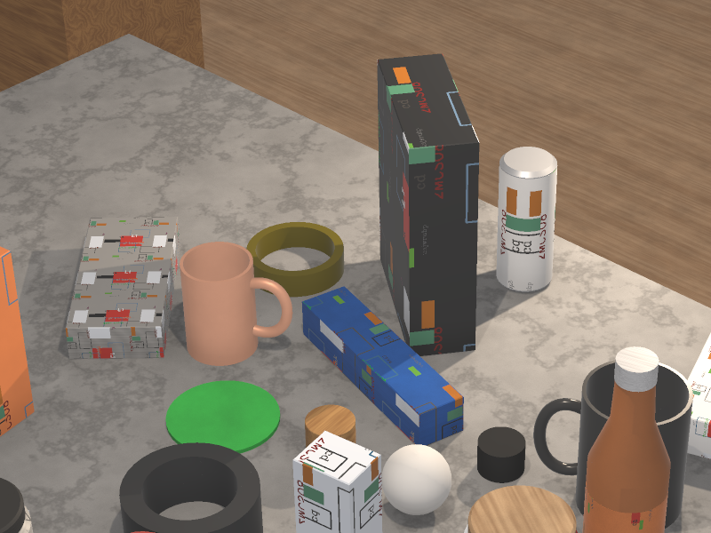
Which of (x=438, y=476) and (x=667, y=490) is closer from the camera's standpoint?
(x=667, y=490)

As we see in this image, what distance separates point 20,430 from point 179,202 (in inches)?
14.89

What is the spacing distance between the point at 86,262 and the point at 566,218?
1.56m

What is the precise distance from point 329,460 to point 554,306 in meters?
0.52

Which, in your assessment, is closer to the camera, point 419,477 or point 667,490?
point 667,490

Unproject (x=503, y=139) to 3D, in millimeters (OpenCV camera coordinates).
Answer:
(269, -231, 3439)

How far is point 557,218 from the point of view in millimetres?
3218

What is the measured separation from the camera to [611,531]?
1374 mm

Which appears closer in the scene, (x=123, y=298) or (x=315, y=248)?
(x=123, y=298)

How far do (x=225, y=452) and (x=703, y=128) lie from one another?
82.96 inches

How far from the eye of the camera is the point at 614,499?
4.449 feet

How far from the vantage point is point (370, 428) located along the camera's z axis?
162.5 centimetres

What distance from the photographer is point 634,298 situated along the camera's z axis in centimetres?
177.7

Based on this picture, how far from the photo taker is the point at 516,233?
174.7 cm

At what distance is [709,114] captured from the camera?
3.50 m

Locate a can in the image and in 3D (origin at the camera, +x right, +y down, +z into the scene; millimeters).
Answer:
[526, 218], at (157, -44, 1735)

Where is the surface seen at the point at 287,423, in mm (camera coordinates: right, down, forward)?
(-59, 136, 1633)

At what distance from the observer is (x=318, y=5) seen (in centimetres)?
390.0
